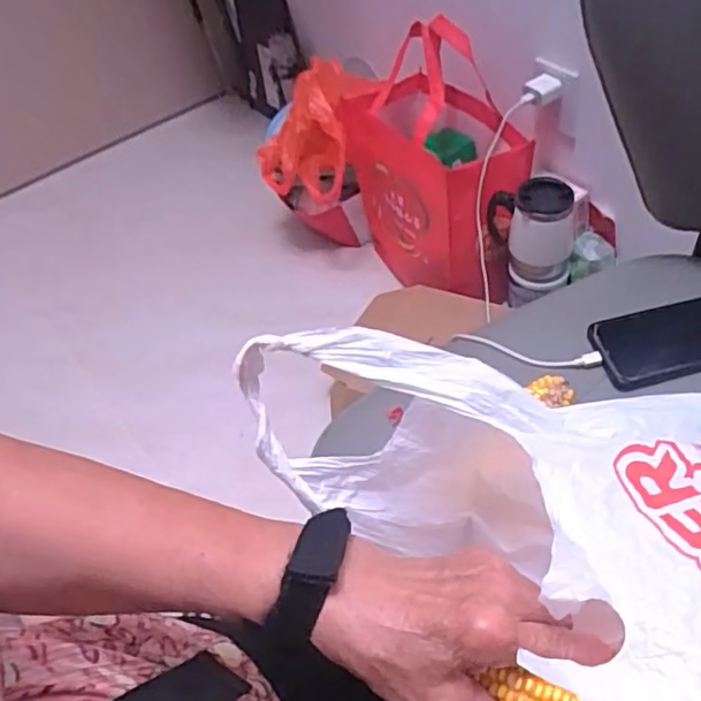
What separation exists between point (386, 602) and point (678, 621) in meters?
0.122

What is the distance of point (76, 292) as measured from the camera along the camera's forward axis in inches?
62.95

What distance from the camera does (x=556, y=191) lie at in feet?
3.287

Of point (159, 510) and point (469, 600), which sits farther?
point (159, 510)

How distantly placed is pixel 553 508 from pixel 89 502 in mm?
198

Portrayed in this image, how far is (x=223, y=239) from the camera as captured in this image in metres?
1.631

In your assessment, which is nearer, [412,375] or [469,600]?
[469,600]

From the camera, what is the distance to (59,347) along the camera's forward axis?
1422 mm

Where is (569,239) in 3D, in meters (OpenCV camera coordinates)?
(0.342, -0.164, 1.005)

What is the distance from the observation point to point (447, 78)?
3.732 feet

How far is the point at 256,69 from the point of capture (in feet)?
5.994

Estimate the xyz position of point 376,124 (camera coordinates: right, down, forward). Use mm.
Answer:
(57, -345, 1142)

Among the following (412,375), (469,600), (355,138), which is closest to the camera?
(469,600)

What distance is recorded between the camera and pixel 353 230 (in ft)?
4.560

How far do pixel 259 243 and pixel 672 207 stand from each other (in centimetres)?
109.8

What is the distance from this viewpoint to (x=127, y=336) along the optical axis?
4.687 ft

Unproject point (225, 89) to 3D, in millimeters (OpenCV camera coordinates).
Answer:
(-290, -636, 1927)

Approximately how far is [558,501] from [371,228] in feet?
3.731

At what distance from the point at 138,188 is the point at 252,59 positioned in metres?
0.416

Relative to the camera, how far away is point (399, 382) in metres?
0.290

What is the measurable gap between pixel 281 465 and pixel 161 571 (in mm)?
75

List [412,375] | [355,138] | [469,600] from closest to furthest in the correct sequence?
1. [469,600]
2. [412,375]
3. [355,138]
